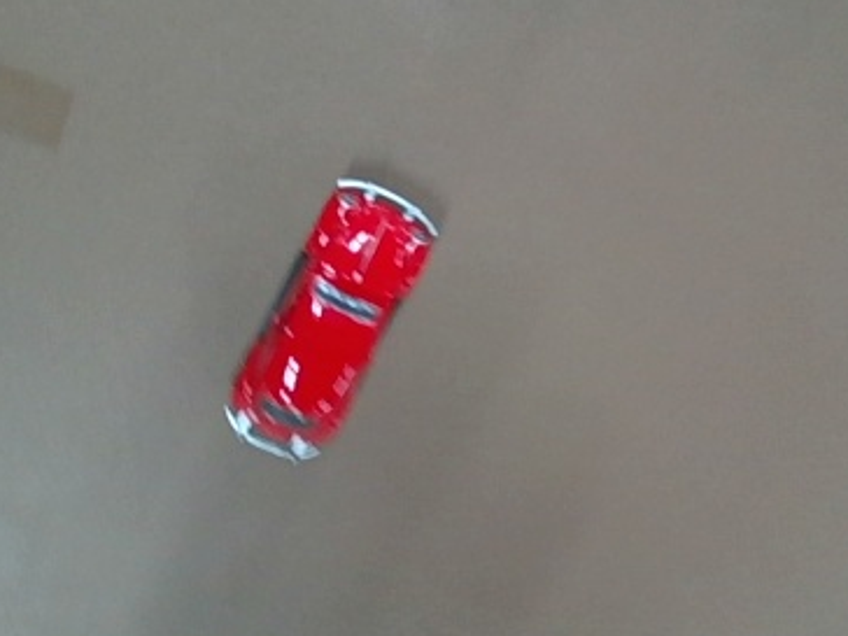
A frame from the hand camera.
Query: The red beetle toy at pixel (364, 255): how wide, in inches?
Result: 1.7 in or so.
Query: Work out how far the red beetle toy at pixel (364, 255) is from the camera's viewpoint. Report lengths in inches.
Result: I'd say 13.6 in.
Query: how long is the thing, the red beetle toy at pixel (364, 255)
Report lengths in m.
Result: I make the red beetle toy at pixel (364, 255) about 0.118 m.
